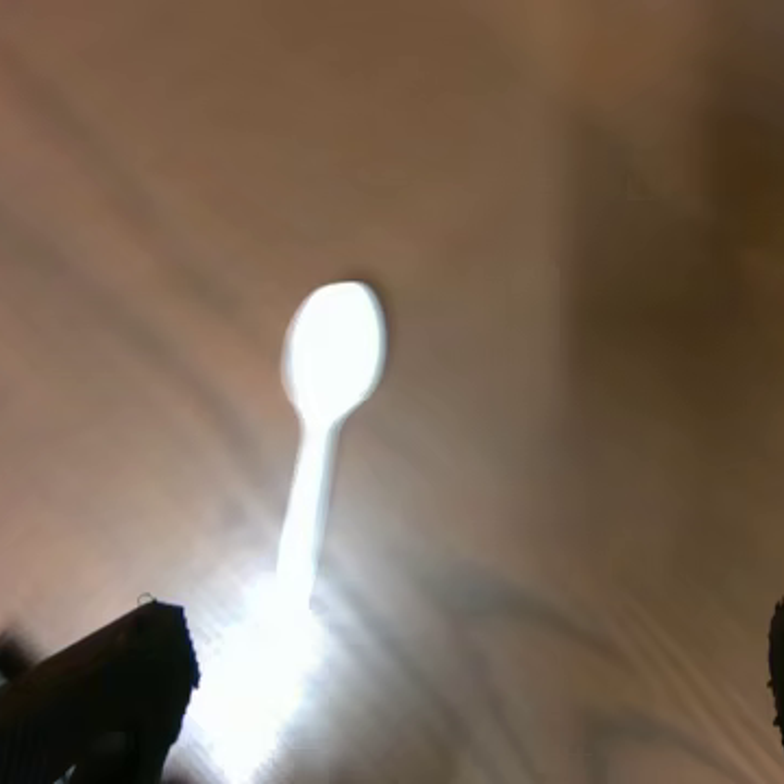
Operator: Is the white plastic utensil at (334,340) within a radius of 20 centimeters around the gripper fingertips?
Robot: no
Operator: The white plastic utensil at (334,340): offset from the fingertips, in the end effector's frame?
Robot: left by 6.6 centimeters, then down by 5.4 centimeters, then forward by 24.3 centimeters
